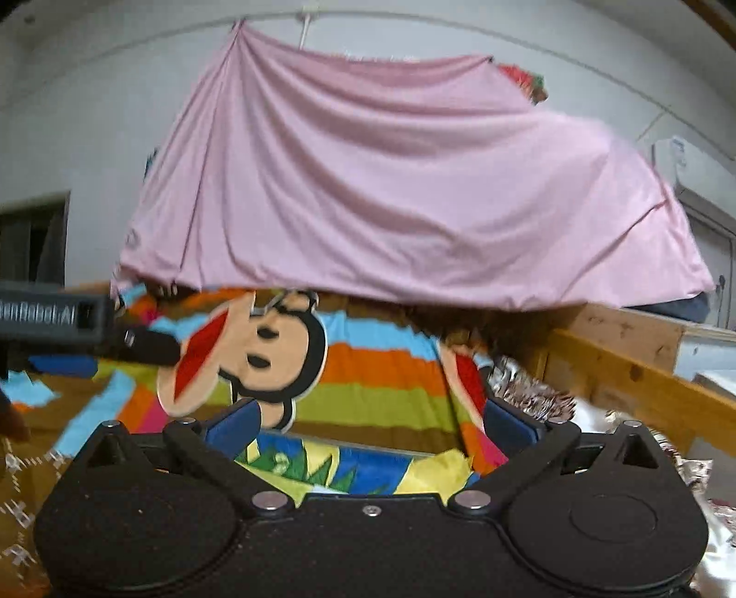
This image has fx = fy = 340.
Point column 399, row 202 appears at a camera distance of 72.1 centimetres.
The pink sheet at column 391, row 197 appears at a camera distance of 73.0 centimetres.
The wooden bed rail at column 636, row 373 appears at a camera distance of 38.9 centimetres.
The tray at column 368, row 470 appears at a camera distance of 40.7 centimetres.
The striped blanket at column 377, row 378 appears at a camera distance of 56.7 centimetres.
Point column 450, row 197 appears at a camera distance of 69.3 centimetres.
